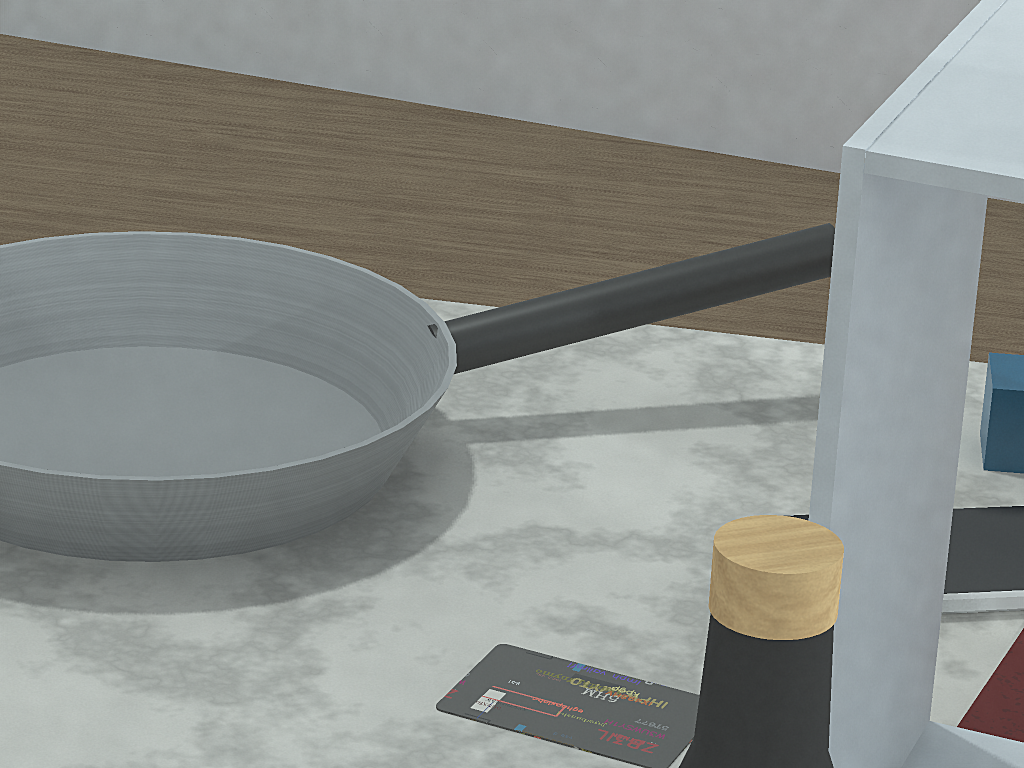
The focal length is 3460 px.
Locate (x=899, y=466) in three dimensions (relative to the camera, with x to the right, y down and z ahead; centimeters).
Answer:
(11.9, 2.5, 105.8)

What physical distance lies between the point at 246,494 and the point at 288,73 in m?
3.385

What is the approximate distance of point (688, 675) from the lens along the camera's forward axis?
121.4 centimetres

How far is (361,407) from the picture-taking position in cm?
139.8

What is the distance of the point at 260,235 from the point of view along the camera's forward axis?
4099 mm

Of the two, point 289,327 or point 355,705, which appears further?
point 289,327

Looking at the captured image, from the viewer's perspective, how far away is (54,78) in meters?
4.573

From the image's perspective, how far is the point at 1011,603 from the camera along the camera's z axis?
1.265 m

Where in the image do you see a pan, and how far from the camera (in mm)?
[263,379], 1419 mm

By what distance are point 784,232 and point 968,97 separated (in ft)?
10.534

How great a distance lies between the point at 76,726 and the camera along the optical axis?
3.812 feet

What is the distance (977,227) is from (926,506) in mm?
91

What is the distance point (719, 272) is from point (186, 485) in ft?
0.874

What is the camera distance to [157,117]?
14.616 feet

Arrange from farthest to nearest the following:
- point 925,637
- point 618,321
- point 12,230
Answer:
point 12,230 → point 618,321 → point 925,637

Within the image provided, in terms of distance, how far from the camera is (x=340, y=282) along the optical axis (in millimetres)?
1427

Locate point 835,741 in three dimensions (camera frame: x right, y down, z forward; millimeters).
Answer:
(98, 108, 1048)

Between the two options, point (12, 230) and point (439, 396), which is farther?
point (12, 230)
